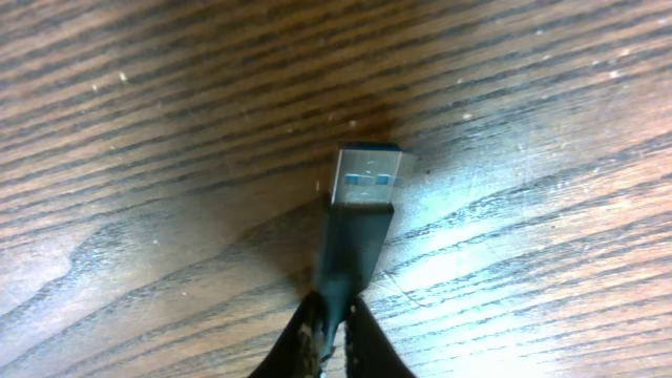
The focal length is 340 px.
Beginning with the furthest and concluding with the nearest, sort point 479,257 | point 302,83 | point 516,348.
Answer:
point 516,348
point 479,257
point 302,83

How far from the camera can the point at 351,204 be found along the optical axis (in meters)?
0.075

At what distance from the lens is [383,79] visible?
0.061m

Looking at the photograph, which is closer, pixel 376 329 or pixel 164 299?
pixel 376 329

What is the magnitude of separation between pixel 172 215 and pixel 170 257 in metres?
0.015

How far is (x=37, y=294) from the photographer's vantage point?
9.8 centimetres

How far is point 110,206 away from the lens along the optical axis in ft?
0.259

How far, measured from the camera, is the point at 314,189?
2.92 inches

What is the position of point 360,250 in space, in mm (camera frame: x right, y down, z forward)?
(6, 15, 82)

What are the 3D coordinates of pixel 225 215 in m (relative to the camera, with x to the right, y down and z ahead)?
(-0.026, 0.006, 0.079)

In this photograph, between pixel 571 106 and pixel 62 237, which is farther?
pixel 62 237

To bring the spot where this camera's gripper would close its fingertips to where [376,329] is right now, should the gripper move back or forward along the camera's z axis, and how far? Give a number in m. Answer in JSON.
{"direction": "back", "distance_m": 0.024}

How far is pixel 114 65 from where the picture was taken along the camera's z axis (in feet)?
0.200

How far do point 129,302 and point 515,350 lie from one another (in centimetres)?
11.7

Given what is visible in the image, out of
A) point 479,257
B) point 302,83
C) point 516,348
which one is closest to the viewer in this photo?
point 302,83

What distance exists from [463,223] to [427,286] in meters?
0.022

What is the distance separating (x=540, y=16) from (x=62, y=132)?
0.299ft

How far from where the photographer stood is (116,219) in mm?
81

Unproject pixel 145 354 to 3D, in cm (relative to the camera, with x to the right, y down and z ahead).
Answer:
(-6.5, 5.6, 11.4)

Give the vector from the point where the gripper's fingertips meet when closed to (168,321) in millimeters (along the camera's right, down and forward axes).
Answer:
(-50, 7, 8)

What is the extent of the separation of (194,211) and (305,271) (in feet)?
0.102

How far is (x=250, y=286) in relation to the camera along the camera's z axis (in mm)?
93

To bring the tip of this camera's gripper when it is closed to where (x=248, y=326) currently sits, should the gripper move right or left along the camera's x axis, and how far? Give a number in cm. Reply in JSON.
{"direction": "left", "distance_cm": 2.6}

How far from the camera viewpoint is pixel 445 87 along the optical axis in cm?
6.1

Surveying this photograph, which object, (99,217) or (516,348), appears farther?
(516,348)

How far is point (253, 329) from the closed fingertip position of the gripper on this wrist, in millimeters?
27

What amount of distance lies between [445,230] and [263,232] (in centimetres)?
4.3
